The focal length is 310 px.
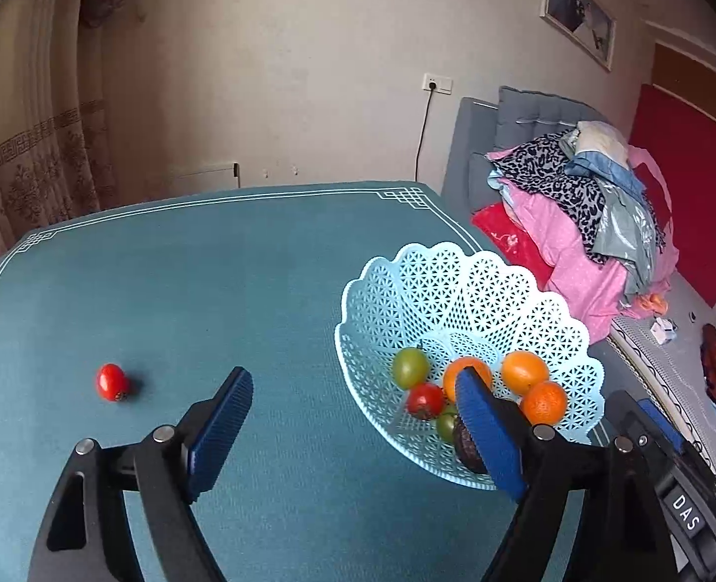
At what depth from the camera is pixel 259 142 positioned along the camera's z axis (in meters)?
1.204

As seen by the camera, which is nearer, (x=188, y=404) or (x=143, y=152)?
(x=188, y=404)

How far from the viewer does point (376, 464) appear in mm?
182

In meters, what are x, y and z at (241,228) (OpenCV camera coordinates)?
(-0.147, -0.080, 0.364)

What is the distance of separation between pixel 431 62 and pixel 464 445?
5.316ft

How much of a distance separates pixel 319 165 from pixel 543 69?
160.0 centimetres

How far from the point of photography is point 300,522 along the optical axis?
0.480 ft

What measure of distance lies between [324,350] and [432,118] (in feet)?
5.085

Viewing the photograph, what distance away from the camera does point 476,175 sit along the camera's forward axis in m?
1.438

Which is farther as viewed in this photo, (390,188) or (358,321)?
(390,188)

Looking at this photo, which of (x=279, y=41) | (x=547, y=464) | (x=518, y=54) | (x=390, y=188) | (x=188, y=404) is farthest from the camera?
(x=518, y=54)

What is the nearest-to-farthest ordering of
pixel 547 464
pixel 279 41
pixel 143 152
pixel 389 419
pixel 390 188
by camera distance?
pixel 547 464 → pixel 389 419 → pixel 390 188 → pixel 279 41 → pixel 143 152

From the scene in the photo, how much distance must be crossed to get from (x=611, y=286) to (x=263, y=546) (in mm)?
1234

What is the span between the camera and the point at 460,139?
4.752 feet

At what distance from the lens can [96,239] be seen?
30.8 centimetres

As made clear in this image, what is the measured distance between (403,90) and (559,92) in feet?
4.111

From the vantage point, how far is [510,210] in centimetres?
131.8

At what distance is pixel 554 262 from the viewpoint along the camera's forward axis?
107.4 cm

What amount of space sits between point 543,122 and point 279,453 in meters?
1.898

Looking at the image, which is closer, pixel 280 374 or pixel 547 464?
pixel 547 464

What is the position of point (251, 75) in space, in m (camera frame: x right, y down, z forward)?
(-0.439, -0.898, 0.985)

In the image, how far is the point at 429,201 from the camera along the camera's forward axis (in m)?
0.485

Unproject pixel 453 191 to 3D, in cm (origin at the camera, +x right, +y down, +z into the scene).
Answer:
(53.8, -55.9, 160.1)
